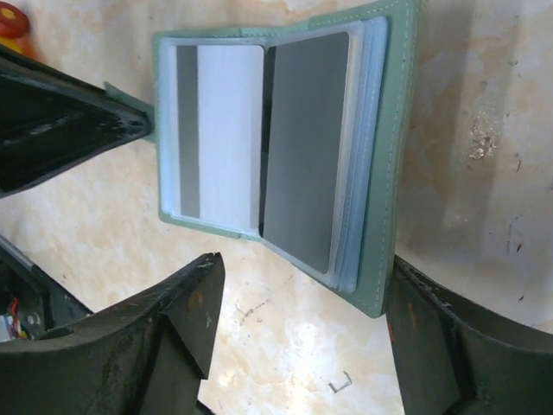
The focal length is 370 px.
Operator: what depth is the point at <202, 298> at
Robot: 4.7in
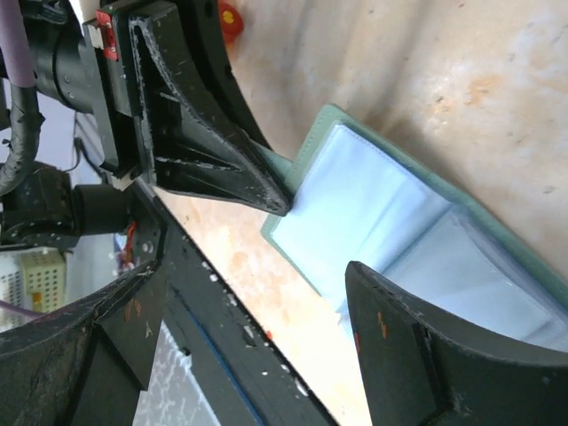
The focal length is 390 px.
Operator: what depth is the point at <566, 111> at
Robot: 5.8in
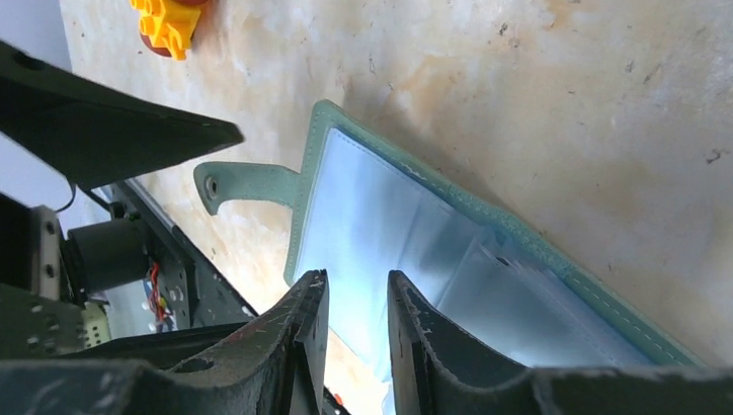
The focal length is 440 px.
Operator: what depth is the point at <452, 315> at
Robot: 5.7in
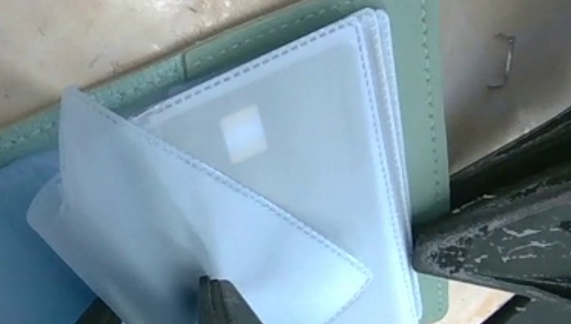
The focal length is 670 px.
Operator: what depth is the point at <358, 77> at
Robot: 6.0in
